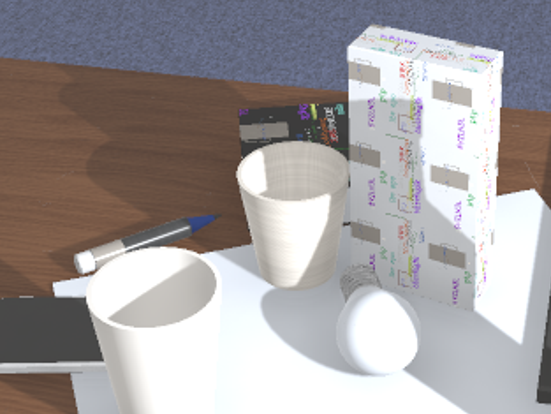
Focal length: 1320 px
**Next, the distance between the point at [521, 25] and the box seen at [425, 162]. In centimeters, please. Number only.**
194.5

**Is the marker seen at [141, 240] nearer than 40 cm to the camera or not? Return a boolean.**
False

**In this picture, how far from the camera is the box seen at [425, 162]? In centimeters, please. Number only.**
84.4

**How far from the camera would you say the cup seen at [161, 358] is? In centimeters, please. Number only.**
74.5

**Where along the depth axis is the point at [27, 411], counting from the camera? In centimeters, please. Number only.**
83.7

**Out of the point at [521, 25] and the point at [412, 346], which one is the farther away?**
point at [521, 25]

